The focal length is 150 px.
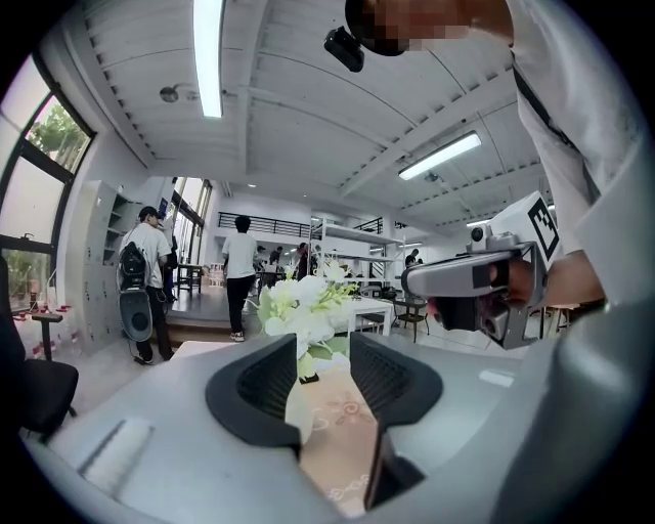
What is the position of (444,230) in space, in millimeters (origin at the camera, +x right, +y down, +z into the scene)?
(4243, -1057, 4650)

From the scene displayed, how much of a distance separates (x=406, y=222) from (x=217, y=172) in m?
4.633

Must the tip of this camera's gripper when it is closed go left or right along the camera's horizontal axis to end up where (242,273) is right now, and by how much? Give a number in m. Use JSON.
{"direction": "left", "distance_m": 1.090}

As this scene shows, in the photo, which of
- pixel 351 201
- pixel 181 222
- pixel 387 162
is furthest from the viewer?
pixel 181 222

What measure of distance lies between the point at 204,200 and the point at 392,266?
715.7cm

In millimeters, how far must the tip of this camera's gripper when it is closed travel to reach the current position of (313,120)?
2250

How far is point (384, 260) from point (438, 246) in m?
3.803

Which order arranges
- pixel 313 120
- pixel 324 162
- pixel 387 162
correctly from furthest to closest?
pixel 324 162
pixel 387 162
pixel 313 120

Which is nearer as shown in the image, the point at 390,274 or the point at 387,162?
the point at 387,162

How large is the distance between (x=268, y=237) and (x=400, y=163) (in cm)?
497.7

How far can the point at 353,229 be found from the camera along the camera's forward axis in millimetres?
2643

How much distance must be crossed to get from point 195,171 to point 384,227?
4.240 meters

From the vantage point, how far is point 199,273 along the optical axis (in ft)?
14.488

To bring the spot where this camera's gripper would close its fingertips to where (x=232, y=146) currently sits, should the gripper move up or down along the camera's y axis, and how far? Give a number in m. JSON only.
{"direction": "up", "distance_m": 1.794}

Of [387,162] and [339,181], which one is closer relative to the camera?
[387,162]

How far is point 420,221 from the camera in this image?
4.295 meters

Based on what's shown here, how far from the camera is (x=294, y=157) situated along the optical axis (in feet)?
7.293

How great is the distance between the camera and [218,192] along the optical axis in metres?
5.511

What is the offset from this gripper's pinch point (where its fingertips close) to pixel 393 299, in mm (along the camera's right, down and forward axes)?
(1333, 707, 2729)

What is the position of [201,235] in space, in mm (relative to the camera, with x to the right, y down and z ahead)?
(-4976, -995, 5245)

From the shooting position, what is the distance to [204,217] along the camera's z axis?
208.21 inches

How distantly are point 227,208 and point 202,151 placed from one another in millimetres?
4133

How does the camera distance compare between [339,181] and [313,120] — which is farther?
[339,181]

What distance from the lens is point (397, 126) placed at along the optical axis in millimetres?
1454

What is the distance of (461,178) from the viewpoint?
7.083ft

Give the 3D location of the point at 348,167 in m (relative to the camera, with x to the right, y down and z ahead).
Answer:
(0.408, -1.610, 2.424)

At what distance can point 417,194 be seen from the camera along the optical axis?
3033 mm
